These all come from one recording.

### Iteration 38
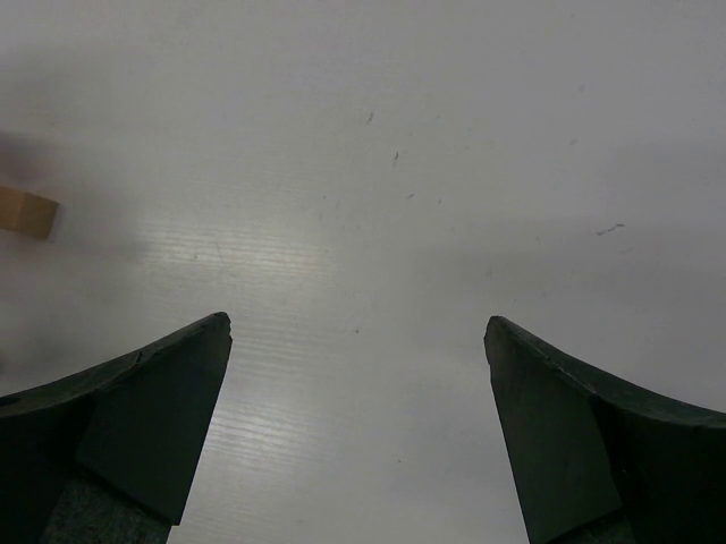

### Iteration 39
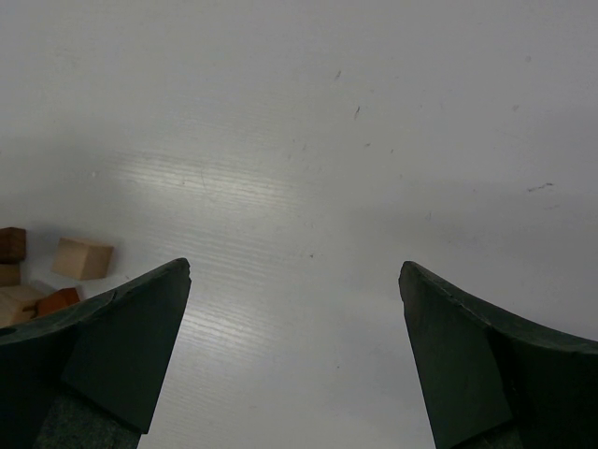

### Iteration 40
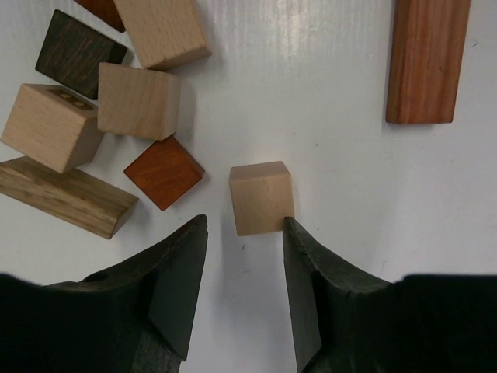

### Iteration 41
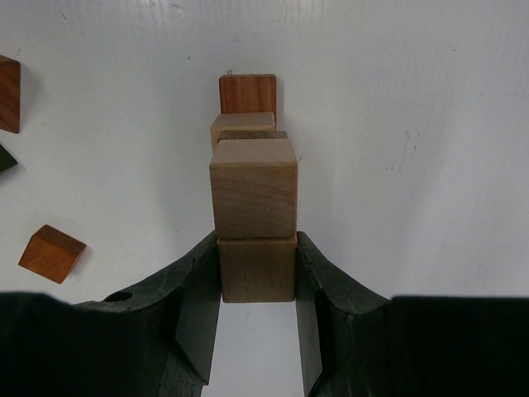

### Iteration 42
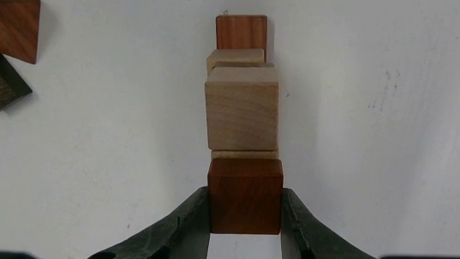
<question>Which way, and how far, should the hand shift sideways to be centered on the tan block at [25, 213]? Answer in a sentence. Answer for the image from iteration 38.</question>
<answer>Laterally, the tan block at [25, 213] lies away from the gripper tips by 239 mm to the left.</answer>
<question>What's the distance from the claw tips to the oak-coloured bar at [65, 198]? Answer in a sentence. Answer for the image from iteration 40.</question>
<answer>From the fingertips, the distance to the oak-coloured bar at [65, 198] comes to 86 mm.</answer>
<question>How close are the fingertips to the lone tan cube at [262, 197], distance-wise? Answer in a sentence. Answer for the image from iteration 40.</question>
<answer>The lone tan cube at [262, 197] sits 15 mm from the gripper's fingertips.</answer>
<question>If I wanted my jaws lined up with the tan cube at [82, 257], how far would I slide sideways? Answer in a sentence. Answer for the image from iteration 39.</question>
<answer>The horizontal offset in the image from the tool tip to the tan cube at [82, 257] is 177 mm to the left.</answer>
